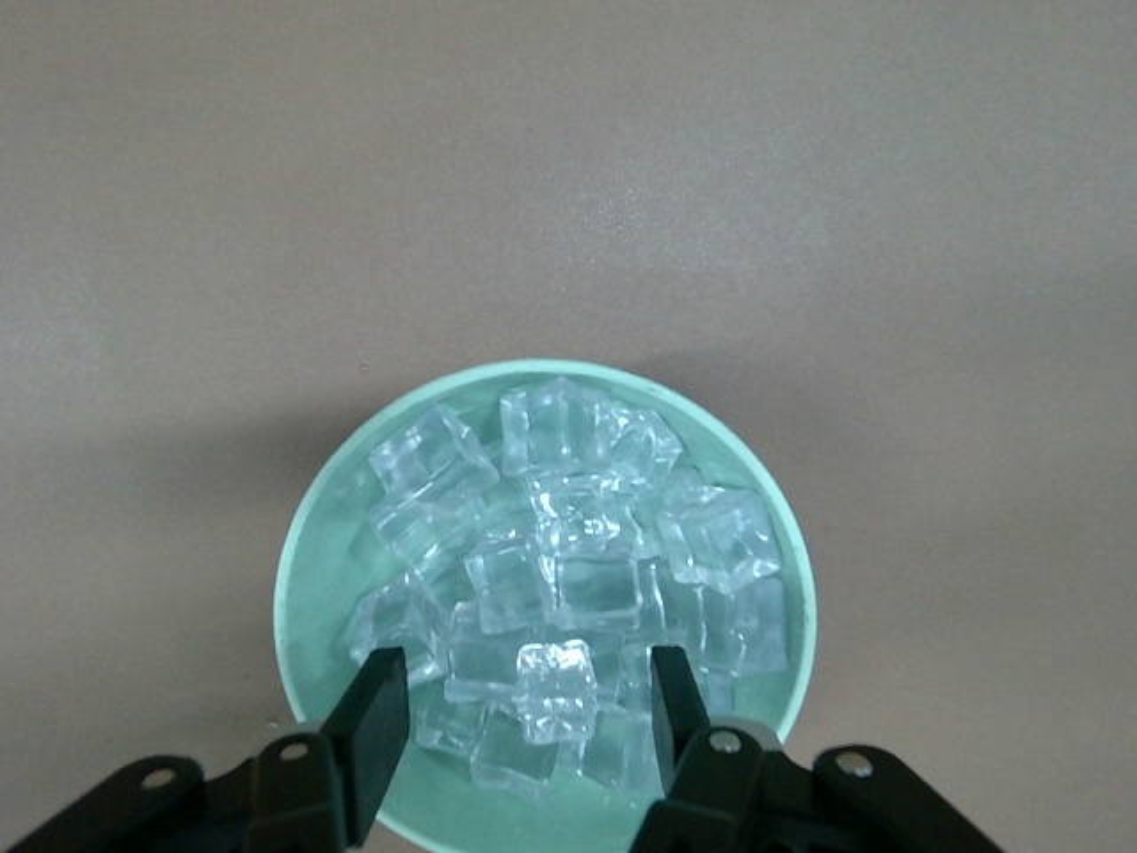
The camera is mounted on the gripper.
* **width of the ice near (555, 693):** 0.02 meters
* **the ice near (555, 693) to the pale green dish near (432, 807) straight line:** 0.04 meters
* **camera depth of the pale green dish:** 0.18 meters
